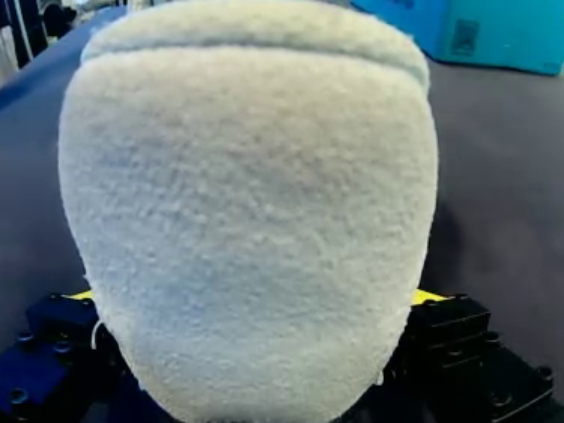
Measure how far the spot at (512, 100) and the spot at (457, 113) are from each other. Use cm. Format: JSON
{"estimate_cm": 11.3}
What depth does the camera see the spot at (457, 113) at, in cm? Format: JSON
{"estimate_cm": 24.6}
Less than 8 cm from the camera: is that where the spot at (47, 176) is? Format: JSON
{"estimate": false}
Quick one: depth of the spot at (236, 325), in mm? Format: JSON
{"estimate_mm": 52}
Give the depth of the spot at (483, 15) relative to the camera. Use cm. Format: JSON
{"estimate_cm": 28.1}
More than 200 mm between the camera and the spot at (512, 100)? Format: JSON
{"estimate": true}
